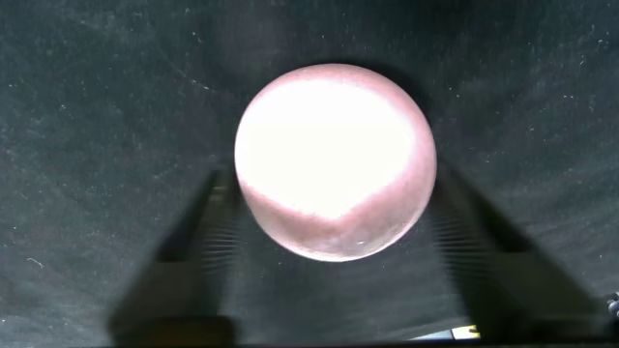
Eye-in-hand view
**Question:** Which is at a greater distance from the camera, the surface at 300,126 or the surface at 97,133?
**Answer:** The surface at 97,133 lies farther out.

**Question:** Tell which is farther away: the surface at 75,93 or the surface at 87,289.
**Answer:** My answer is the surface at 87,289.

**Question:** What's the distance from my viewpoint to the surface at 82,76?
**Answer:** Roughly 101 millimeters from the viewpoint.

**Question:** Checking: how far is the surface at 127,181 from my camera right now?
**Answer:** Maybe 135 millimeters.

**Question:** How far does the surface at 87,289 sit from the surface at 82,76?
**Answer:** Close to 159 millimeters.

**Question:** From the surface at 127,181, how far is the surface at 280,130?
**Answer:** About 87 millimeters apart.

**Question:** Has the surface at 280,130 got more than 36 millimeters of space between it and the camera? True or false?
**Answer:** true

